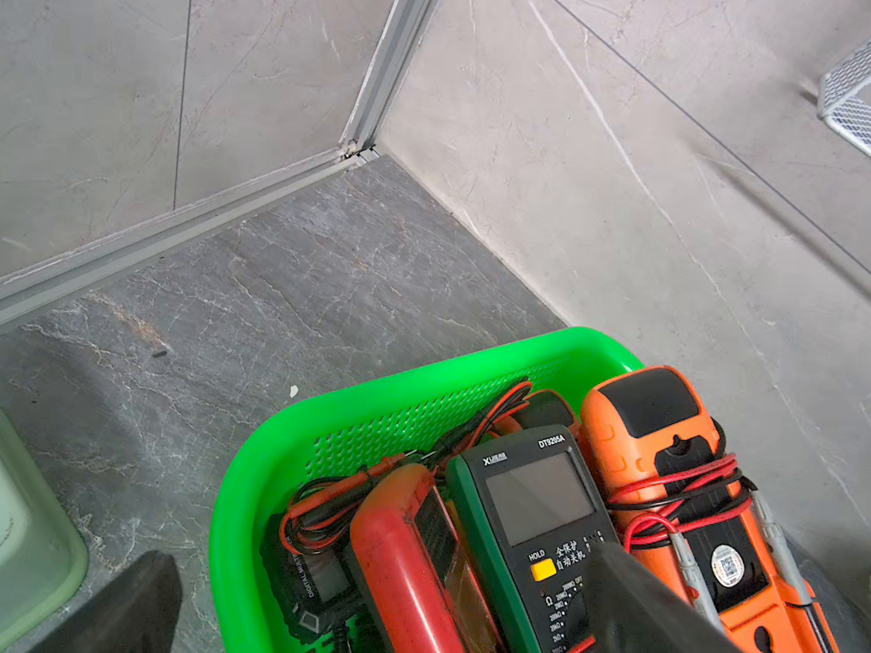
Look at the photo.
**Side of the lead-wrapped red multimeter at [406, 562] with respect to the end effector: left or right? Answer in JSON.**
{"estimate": "right"}

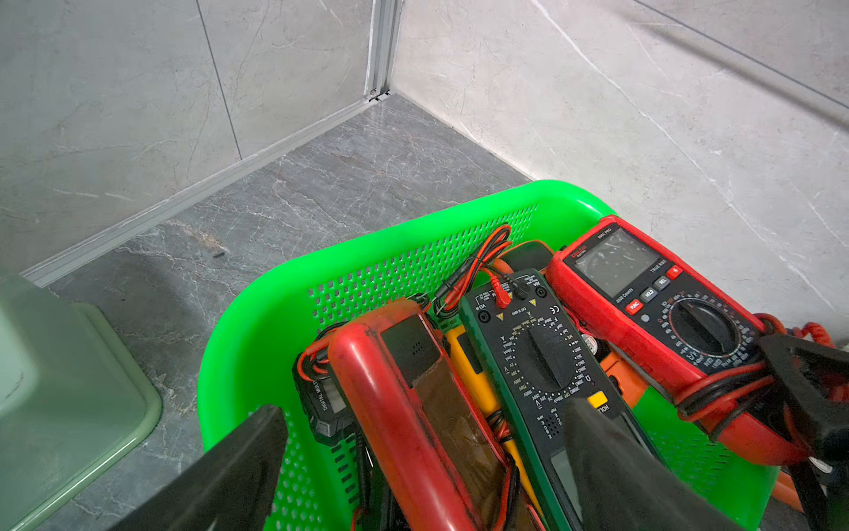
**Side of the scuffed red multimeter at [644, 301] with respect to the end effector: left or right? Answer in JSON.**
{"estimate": "right"}

